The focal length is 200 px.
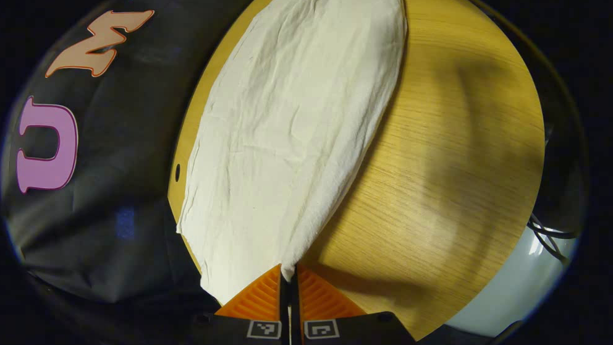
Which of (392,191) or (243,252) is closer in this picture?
(392,191)

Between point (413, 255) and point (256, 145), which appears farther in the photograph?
point (256, 145)

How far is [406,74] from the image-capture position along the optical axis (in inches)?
4.29

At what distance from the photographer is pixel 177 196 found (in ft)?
1.531

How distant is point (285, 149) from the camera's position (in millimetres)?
167

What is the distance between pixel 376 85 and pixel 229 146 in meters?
0.179

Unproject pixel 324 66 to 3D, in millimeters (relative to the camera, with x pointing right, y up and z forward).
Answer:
(17, 106, 151)

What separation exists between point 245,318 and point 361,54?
201 mm

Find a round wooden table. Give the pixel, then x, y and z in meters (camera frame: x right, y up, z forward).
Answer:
(453,162), at (0.083, 0.008, 0.089)

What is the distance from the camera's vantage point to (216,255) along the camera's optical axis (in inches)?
8.95

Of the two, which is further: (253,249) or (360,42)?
(253,249)

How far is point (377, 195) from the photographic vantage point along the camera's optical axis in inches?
4.62

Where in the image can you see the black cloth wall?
(101, 174)

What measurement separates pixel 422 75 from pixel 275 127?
136 mm

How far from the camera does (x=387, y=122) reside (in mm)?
118

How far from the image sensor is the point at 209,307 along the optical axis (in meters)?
0.530

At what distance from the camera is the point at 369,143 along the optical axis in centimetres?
11.9

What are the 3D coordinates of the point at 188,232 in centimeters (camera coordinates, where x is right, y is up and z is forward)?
(-24.1, -13.8, 33.7)

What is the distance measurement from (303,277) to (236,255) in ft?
0.391
